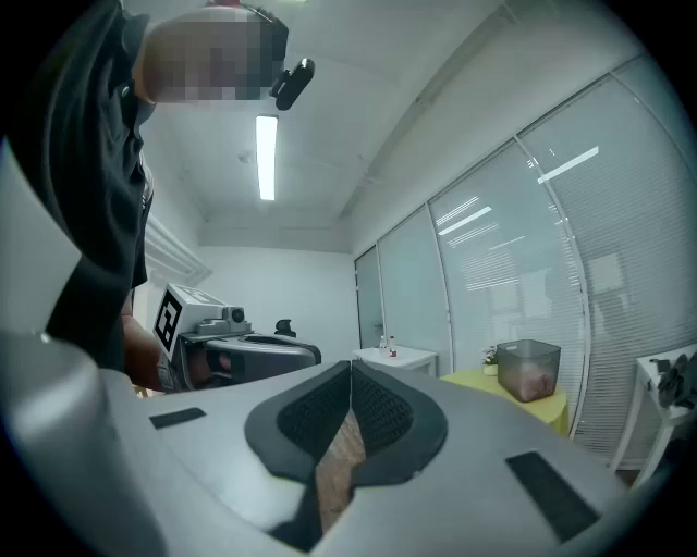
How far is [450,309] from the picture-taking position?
1393mm

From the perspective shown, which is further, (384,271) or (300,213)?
(300,213)

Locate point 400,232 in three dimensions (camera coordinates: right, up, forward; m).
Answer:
(0.690, 0.608, 2.109)

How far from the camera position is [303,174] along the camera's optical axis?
8.019ft

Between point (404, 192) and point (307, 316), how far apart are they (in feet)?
8.40

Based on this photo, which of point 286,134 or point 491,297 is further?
point 286,134

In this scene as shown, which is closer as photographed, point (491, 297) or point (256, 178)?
point (491, 297)

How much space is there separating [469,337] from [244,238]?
3.70m

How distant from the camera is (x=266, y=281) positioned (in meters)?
2.82

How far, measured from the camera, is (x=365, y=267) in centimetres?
303.6

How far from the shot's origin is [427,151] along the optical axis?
5.115 ft

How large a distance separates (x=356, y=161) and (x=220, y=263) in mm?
2947

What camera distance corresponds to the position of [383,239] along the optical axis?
8.075ft

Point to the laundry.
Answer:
[530,384]

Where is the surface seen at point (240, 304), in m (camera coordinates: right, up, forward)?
(-1.902, -0.465, 2.568)

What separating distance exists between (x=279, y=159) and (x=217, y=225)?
184.7 centimetres

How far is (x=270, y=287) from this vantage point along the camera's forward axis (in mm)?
2827

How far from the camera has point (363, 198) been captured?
3.13m
